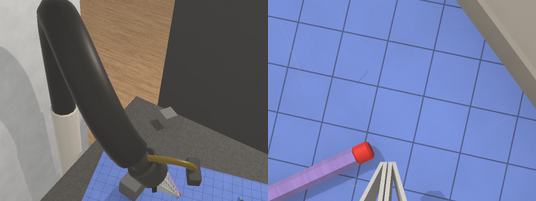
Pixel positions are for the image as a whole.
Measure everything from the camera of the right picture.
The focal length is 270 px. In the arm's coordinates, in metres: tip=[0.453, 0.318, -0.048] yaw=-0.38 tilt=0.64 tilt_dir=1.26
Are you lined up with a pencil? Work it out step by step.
Pencil: at (305, 179)
Where the gripper would land, going straight down: (395, 165)
Gap right in the image ≈ -0.046 m
Gap up in the image ≈ -0.006 m
Image right, in the arm's axes = (cos(yaw), sin(yaw)) = (cos(-0.38), sin(-0.38)) = (0.929, -0.371)
Image up, in the arm's axes = (-sin(yaw), cos(yaw)) = (0.371, 0.929)
Move = gap right * image right + gap up * image up = -0.046 * (0.929, -0.371) + (-0.006) * (0.371, 0.929) = (-0.045, 0.011) m
Goal = tip + move = (0.453, 0.318) + (-0.045, 0.011) = (0.408, 0.329) m
Distance to move = sqrt((-0.045)^2 + 0.011^2) = 0.046 m
Lined up (within 0.02 m)? 0.046 >= 0.02, so no
